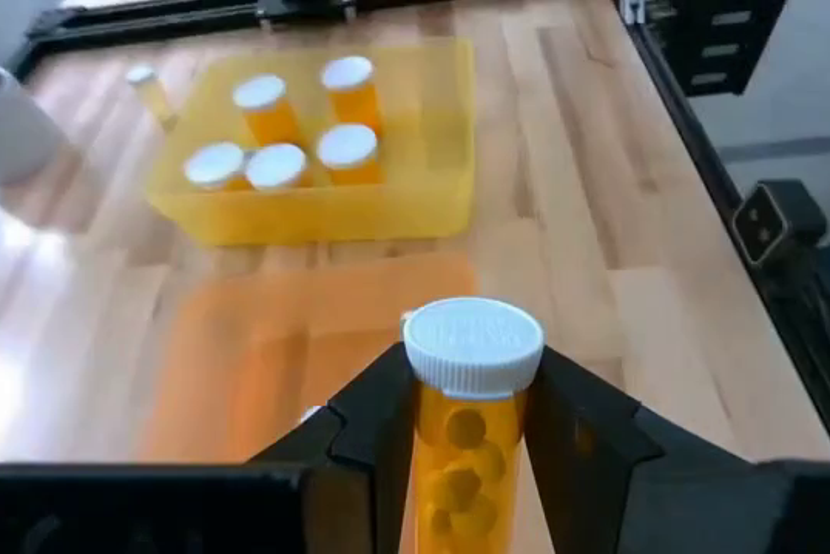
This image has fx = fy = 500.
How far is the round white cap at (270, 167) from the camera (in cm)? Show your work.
Actual size: about 4.6 cm
Edge pixels: (245, 174), (304, 159)
Apparent size = sqrt((304 - 245)^2 + (174 - 159)^2) = 61 px
Depth = focal length * actual size / apparent size = 500 * 4.6 / 61 = 37.7 cm
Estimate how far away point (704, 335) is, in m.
0.341
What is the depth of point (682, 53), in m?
0.699
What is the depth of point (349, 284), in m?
0.398
